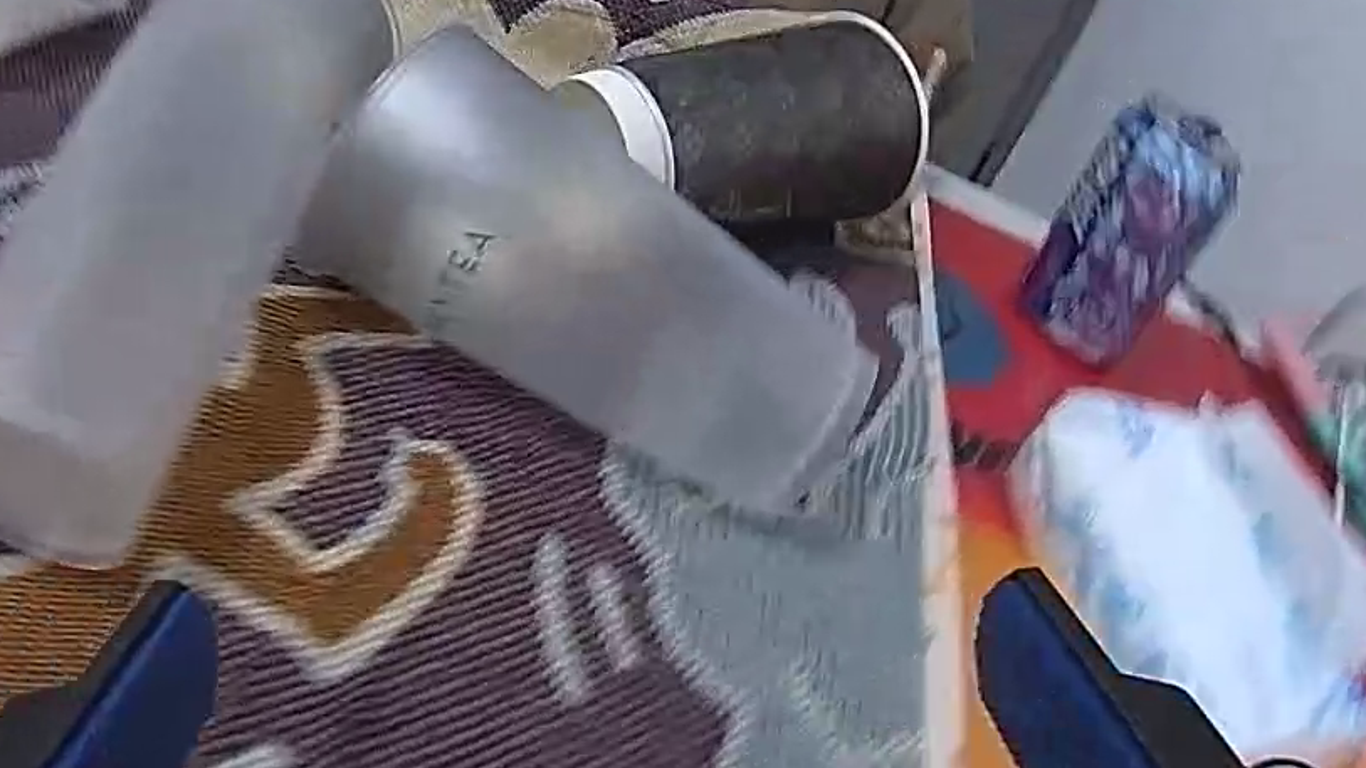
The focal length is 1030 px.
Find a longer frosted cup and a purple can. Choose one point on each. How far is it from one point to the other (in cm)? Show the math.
Longer frosted cup: pixel (469, 207), depth ≈ 26.8 cm
Purple can: pixel (1160, 184), depth ≈ 38.0 cm
Offset across the image ≈ 26.8 cm
Depth offset = 38.0 - 26.8 = 11.2 cm
Total distance = sqrt(offset across the image^2 + depth offset^2) = sqrt(26.8^2 + 11.2^2) = 29.0 cm
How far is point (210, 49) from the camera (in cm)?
26.3
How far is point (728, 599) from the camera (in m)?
0.266
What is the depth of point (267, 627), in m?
0.217
